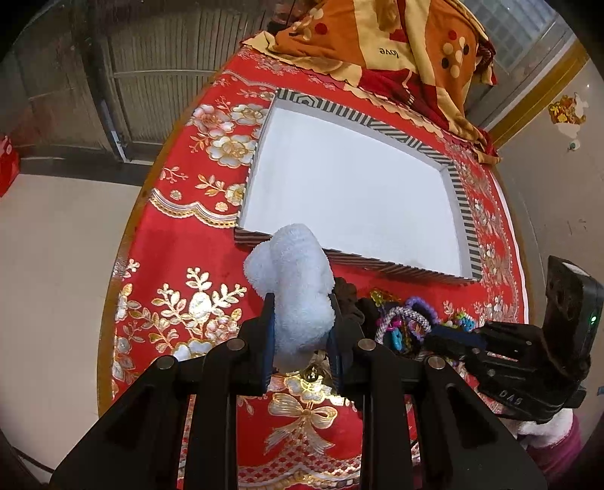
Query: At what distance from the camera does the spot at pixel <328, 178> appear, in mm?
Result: Around 273 mm.
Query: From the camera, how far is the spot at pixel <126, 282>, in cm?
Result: Depth: 16 cm.
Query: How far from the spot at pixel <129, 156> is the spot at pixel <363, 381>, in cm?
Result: My estimate is 146 cm.
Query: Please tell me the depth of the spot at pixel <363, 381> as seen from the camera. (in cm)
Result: I'd say 7 cm.
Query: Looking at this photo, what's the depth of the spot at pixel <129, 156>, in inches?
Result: Around 39 in.
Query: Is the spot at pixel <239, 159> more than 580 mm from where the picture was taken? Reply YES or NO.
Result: NO
